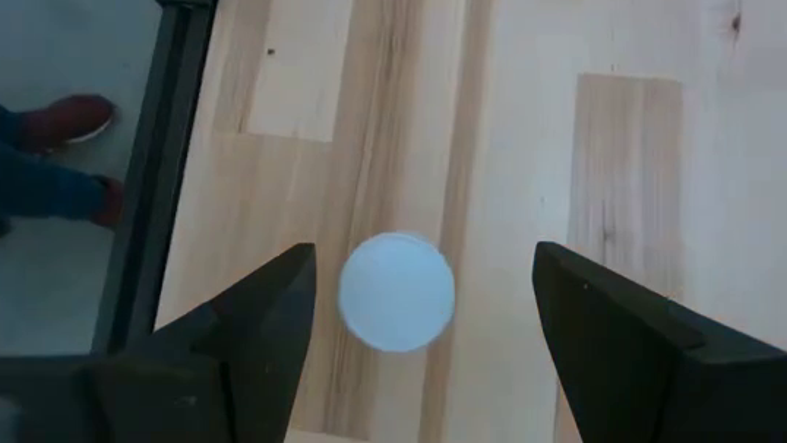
Input: how far is the white cap away from the gripper tips
Output: approximately 0.8 centimetres
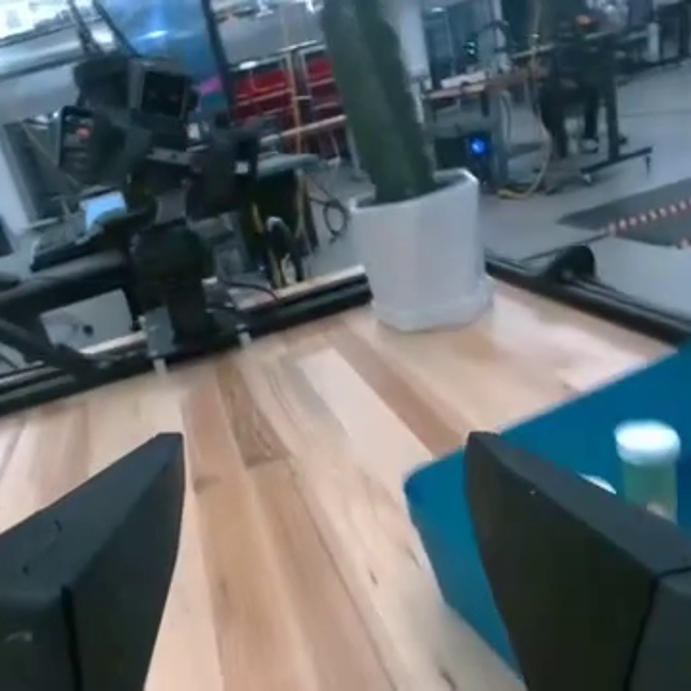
Input: how far is the white cap at (645,438) away from the gripper tips
Output: approximately 26.7 centimetres
